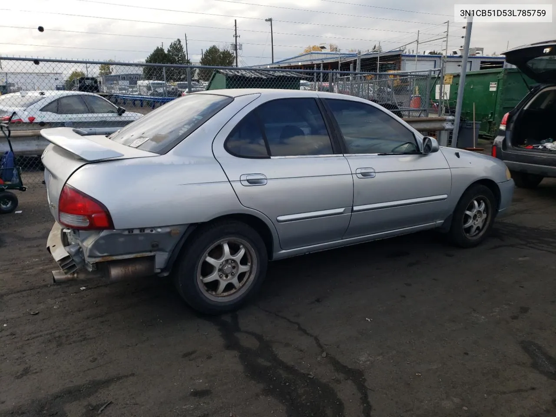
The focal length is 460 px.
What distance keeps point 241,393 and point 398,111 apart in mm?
9182

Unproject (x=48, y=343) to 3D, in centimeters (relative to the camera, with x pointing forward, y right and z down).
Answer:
(315, -158, 93)

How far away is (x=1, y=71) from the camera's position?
728 centimetres

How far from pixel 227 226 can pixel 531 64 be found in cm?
619

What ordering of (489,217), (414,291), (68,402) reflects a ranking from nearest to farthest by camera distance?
(68,402)
(414,291)
(489,217)

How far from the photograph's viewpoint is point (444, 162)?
4656 mm

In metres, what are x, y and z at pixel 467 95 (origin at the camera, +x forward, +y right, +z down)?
(15.06, 6.25, -3.74)

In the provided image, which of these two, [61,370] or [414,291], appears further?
[414,291]

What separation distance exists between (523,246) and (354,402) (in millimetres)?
3601

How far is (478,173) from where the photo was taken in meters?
4.88

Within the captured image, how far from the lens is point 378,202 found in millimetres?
4152

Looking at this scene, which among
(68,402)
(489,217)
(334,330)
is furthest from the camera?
(489,217)

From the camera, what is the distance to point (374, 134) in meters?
4.30

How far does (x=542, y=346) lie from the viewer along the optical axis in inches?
125

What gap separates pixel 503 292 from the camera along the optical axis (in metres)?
4.04

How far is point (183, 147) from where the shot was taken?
3.30 m

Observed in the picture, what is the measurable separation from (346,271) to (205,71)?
7231 millimetres

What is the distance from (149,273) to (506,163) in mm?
6387

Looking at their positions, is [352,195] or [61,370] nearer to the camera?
[61,370]

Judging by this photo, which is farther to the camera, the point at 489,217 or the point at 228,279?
the point at 489,217

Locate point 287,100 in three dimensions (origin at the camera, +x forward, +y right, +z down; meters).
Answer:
(3.87, 0.08, -0.92)

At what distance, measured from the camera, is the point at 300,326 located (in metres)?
3.42

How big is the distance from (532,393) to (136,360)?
2.44 meters
